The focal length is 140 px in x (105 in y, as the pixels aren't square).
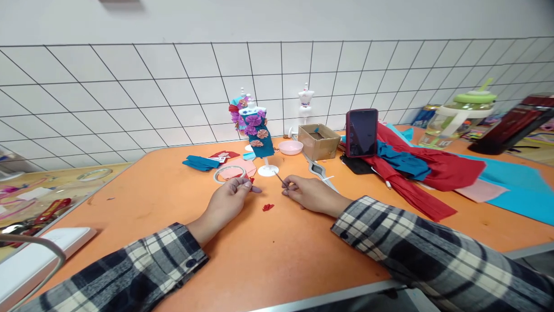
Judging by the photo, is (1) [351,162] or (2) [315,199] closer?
(2) [315,199]

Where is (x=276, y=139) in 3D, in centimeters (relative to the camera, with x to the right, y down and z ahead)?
(-0.1, -9.5, 62.4)

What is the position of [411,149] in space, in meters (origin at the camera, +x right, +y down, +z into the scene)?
(0.378, -0.024, 0.394)

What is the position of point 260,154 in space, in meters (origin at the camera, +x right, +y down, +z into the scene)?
(-0.040, -0.005, 0.354)

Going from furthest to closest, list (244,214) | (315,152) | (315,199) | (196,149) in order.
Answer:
1. (196,149)
2. (315,152)
3. (244,214)
4. (315,199)

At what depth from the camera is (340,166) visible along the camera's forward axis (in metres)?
0.431

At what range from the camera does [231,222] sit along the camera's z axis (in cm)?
28.4

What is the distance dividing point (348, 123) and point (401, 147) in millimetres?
190

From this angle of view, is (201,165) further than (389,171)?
Yes

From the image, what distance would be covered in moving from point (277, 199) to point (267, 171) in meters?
0.121

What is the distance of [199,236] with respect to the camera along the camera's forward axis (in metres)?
0.209

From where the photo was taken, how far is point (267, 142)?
33.2 cm

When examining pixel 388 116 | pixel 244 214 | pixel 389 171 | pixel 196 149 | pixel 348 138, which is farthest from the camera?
pixel 388 116

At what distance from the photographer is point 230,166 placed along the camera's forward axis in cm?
44.3

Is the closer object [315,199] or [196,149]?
[315,199]

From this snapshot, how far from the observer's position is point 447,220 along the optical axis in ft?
0.841

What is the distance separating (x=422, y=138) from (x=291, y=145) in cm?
46.8

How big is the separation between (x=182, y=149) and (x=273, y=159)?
39.5cm

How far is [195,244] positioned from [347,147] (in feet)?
1.380

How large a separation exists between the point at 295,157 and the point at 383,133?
0.304 m

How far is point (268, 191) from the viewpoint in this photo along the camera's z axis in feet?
1.165

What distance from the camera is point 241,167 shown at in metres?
0.434

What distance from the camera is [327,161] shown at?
0.457 meters
